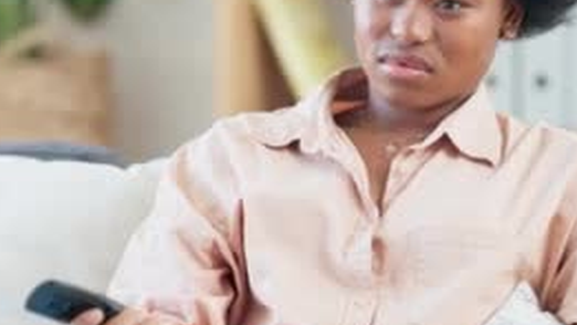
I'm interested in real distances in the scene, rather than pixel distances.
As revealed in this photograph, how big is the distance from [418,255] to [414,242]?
0.6 inches

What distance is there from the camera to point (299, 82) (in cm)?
604

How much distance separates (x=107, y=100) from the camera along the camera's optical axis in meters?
6.80

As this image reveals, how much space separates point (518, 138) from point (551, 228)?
0.41ft

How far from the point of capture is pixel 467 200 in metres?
3.48

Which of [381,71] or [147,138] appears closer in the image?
[381,71]

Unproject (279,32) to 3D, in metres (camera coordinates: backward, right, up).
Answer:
(-6.15, -0.01, 0.21)

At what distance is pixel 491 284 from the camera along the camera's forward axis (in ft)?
11.2

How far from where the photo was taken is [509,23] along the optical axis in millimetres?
3698

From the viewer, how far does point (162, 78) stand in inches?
277

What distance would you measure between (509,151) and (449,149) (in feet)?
0.18

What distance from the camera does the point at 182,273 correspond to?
3.47 metres

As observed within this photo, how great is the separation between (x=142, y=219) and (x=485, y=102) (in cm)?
40

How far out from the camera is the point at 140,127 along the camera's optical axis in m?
7.08

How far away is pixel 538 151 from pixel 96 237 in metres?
0.48

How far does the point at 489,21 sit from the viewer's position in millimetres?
3553

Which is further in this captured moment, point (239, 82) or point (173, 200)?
point (239, 82)

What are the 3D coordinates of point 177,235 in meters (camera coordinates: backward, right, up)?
(-3.51, -0.10, -0.07)

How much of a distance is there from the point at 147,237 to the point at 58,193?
0.26m

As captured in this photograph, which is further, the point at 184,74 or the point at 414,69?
the point at 184,74

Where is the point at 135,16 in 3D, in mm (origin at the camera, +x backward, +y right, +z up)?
(-7033, -277, 265)
